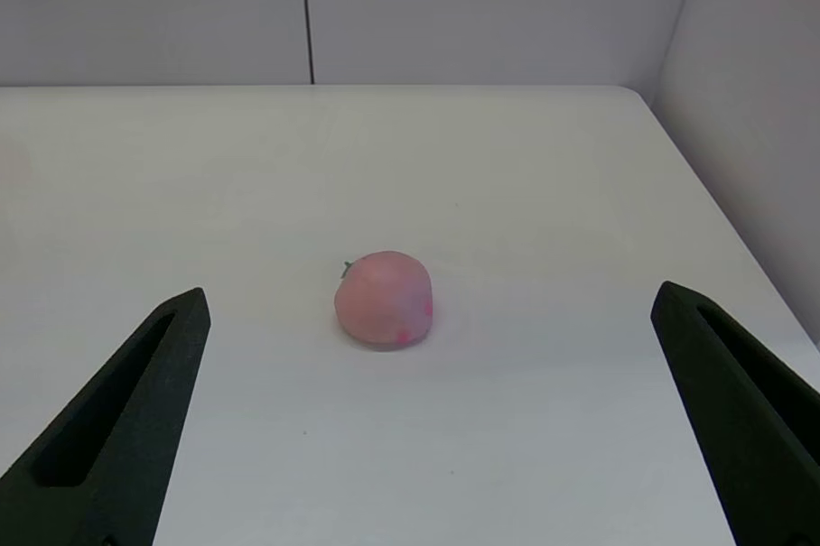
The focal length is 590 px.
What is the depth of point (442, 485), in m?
0.300
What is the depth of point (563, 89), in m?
0.651
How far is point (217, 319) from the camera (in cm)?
39.2
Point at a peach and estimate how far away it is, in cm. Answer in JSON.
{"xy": [384, 299], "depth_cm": 34.0}
